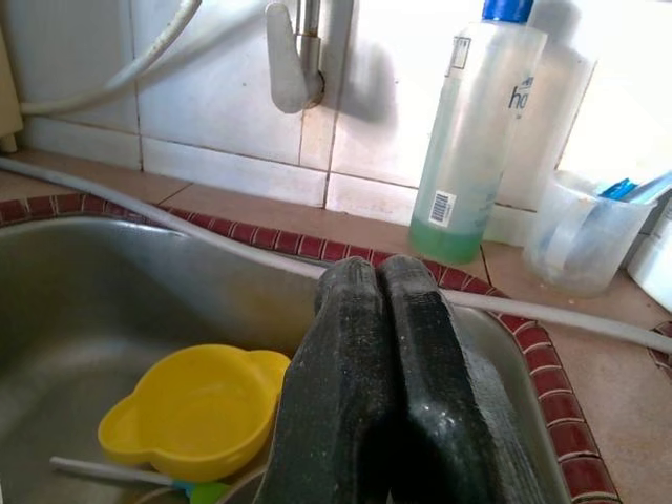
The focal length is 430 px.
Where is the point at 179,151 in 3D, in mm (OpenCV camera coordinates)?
(-155, -93, 420)

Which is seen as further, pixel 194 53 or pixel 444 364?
pixel 194 53

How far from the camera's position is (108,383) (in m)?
0.379

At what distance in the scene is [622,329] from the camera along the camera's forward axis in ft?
0.922

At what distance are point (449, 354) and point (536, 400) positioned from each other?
0.711 ft

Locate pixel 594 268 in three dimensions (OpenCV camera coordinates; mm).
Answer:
(198, 18, 315)

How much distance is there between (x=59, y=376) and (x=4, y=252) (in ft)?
0.397

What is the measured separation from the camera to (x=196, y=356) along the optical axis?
36.0 cm

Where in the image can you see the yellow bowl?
(190, 415)

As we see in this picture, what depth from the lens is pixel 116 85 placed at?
39.5 centimetres

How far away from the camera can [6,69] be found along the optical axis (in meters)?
0.396

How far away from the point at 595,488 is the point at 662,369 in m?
0.121

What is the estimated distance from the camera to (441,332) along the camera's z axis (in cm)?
6.6

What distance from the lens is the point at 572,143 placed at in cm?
35.1

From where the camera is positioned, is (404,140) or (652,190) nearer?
(652,190)

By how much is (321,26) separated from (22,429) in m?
0.408

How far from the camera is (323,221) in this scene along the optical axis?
0.395 meters

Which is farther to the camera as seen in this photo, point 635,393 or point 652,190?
point 652,190
